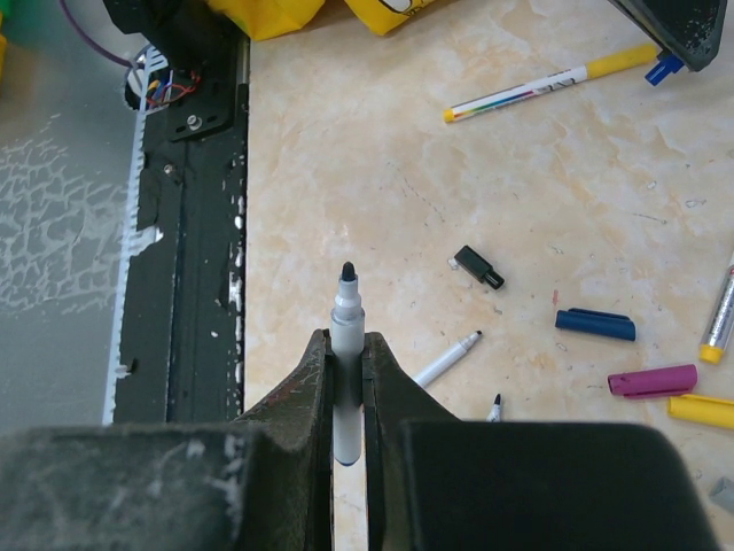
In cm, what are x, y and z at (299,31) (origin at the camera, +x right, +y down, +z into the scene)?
(-6.3, -23.4, 42.1)

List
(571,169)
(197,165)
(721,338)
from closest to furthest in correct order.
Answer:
(721,338) < (571,169) < (197,165)

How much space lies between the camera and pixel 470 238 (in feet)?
1.001

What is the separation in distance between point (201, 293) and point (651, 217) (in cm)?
32.7

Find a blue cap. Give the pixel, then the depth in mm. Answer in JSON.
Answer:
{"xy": [595, 325], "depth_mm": 254}

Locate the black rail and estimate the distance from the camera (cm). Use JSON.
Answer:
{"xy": [188, 230], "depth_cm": 39.0}

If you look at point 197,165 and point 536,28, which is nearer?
point 536,28

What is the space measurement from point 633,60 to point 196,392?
386 mm

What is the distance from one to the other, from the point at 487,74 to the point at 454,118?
46 mm

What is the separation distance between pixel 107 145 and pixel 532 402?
46.6 centimetres

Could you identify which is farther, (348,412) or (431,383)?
(431,383)

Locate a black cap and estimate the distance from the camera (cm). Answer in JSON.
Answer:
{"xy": [478, 266], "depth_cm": 28.5}

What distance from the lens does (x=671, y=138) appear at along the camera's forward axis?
0.916 feet

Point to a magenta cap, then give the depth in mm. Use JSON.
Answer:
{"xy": [651, 379], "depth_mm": 237}

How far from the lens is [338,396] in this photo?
0.091 meters

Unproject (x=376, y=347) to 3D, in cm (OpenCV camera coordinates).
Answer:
(0.3, 1.9, 12.6)

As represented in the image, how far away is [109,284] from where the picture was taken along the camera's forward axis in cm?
40.0

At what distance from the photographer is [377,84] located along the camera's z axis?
37.1 centimetres

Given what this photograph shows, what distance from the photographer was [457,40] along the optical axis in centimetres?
35.7

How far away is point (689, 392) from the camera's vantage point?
234 millimetres

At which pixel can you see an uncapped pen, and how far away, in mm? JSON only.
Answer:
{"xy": [348, 296], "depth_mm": 114}

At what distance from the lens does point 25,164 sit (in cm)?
49.8
